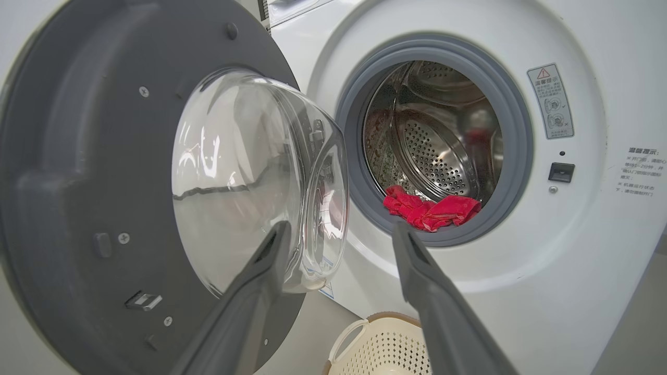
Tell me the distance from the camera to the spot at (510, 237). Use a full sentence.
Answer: The scene depth at the spot at (510, 237) is 34.9 centimeters.
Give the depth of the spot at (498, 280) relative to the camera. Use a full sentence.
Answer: Looking through the camera, the spot at (498, 280) is about 37.3 centimeters away.
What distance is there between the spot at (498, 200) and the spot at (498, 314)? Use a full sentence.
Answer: From the spot at (498, 200) to the spot at (498, 314) it is 18.2 centimeters.
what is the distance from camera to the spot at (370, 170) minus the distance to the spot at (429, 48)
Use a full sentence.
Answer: With the spot at (429, 48) set to zero depth, the spot at (370, 170) sits at 25.5 centimeters.
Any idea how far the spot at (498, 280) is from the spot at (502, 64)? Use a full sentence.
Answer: The actual distance between the spot at (498, 280) and the spot at (502, 64) is close to 29.0 centimeters.
